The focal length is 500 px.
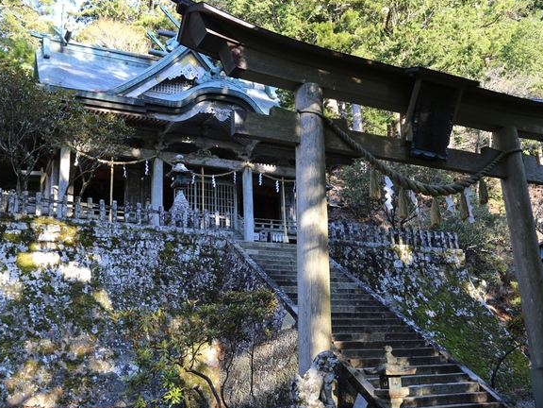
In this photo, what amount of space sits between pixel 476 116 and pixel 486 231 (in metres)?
13.0

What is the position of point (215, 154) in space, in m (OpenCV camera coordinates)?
(-1.91, -1.68, 17.02)

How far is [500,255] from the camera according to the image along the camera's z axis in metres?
20.5

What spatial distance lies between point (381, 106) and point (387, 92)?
0.69ft

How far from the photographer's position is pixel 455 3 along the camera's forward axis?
20.4 meters

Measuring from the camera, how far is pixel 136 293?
10679mm

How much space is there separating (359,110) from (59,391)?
54.9 feet

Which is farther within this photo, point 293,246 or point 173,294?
point 293,246

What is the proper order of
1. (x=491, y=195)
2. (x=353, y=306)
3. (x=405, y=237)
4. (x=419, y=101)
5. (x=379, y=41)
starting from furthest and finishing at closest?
(x=491, y=195) → (x=379, y=41) → (x=405, y=237) → (x=353, y=306) → (x=419, y=101)

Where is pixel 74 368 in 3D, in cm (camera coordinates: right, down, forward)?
(-359, 300, 902)

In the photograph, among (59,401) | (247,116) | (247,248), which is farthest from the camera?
(247,248)

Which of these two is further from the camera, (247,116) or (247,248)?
(247,248)

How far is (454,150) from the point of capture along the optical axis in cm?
764

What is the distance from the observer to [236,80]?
1888cm

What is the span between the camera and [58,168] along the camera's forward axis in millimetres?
15271

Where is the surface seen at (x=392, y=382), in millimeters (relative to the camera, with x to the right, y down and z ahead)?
(1450, 2131, 6051)

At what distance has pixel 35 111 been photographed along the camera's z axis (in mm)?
12225

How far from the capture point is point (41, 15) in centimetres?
1565

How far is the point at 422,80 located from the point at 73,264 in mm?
7690

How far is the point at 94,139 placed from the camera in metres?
13.0

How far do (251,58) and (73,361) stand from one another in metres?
6.50

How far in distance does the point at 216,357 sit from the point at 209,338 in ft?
9.72

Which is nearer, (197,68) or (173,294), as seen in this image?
(173,294)
